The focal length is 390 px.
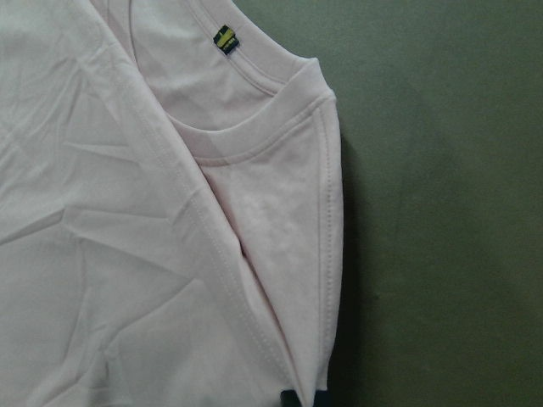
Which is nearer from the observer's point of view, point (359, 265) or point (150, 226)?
point (359, 265)

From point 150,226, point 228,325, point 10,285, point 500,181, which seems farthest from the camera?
point 10,285

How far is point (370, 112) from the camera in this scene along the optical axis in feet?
0.676

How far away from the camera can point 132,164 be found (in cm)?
24.3

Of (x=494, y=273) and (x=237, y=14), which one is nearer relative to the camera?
(x=494, y=273)

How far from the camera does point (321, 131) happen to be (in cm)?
20.1

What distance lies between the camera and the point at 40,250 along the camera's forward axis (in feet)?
0.854

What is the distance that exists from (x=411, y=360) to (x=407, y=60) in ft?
0.496

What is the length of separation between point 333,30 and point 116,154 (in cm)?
15.0

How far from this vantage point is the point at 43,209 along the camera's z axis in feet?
0.858

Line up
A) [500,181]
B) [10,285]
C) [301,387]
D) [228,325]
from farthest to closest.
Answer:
[10,285] → [228,325] → [500,181] → [301,387]

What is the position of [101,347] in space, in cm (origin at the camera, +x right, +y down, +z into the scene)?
(-10.5, 8.9, 24.0)

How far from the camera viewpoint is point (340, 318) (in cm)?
20.3

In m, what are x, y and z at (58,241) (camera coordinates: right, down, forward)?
(-0.140, 0.026, 0.256)

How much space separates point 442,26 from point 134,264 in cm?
21.6

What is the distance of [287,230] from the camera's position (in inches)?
7.90

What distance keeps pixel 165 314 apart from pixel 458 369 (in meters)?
0.157

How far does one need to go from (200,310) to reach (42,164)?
0.492 feet

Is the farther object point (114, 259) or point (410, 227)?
point (114, 259)

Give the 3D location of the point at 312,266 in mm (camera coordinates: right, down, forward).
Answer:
(19, 31, 187)

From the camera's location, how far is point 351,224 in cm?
20.5

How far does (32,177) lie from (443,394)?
279 millimetres

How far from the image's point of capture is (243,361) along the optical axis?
0.680 feet
